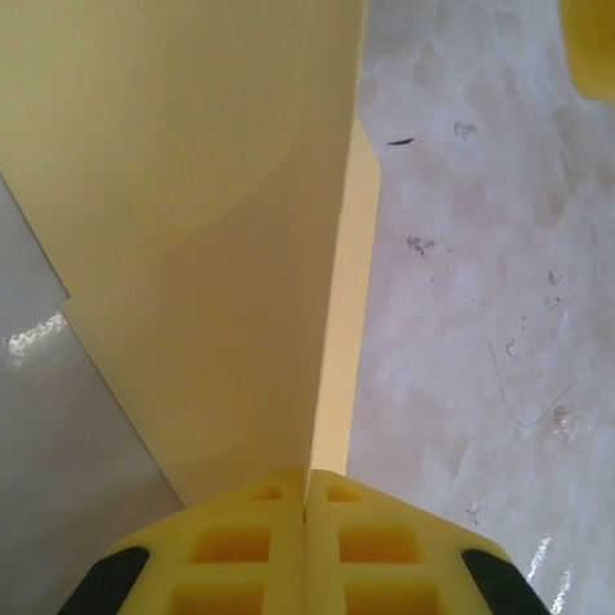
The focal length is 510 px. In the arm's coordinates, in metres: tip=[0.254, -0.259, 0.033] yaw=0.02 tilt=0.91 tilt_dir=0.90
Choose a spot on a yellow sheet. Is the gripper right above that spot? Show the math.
Yellow sheet: at (174, 151)
Where the gripper would land: (251, 484)
Error right in the image: about -0.022 m
Error up in the image: about 0.069 m
Image right, in the arm's axes = (cos(yaw), sin(yaw)) = (cos(0.02), sin(0.02)) = (1.000, 0.020)
Image up, in the arm's axes = (-sin(yaw), cos(yaw)) = (-0.020, 1.000)
Move = error right * image right + error up * image up = -0.022 * (1.000, 0.020) + 0.069 * (-0.020, 1.000) = (-0.023, 0.069) m
New position = tip + move = (0.254, -0.259) + (-0.023, 0.069) = (0.231, -0.190) m
Distance to move = sqrt((-0.023)^2 + 0.069^2) = 0.073 m
Lined up (within 0.02 m)? 0.073 >= 0.02, so no
